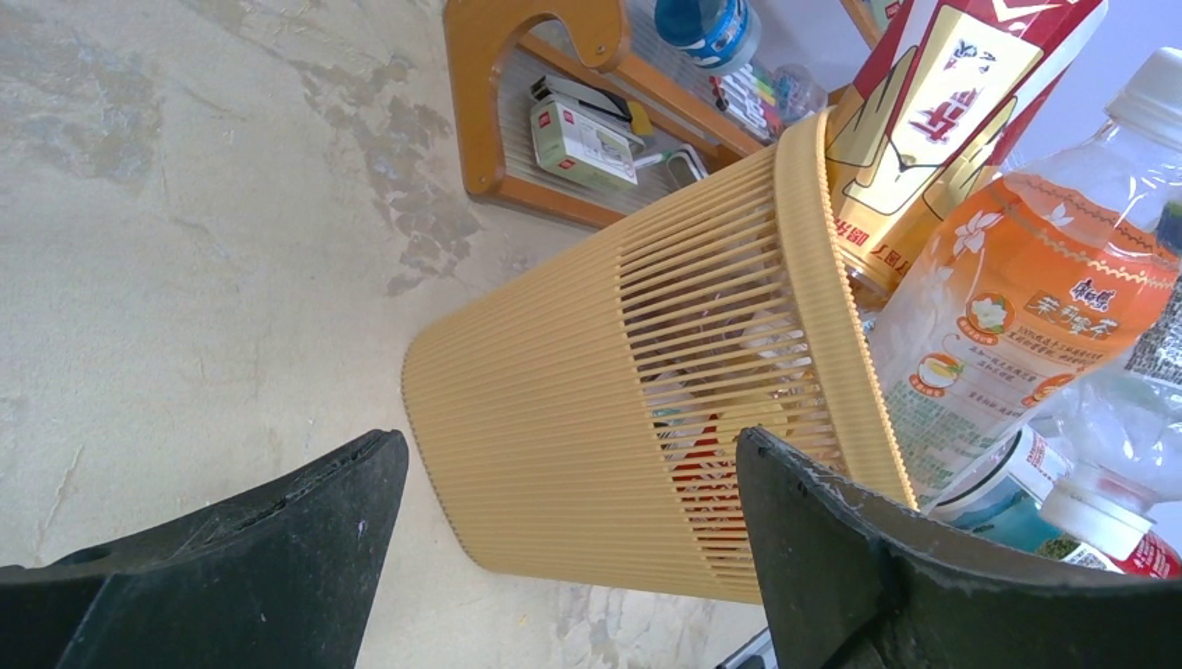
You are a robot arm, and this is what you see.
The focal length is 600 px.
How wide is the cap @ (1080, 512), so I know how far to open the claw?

Looks like 2 cm.

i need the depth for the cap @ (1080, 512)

The cap @ (1080, 512) sits about 23 cm away.

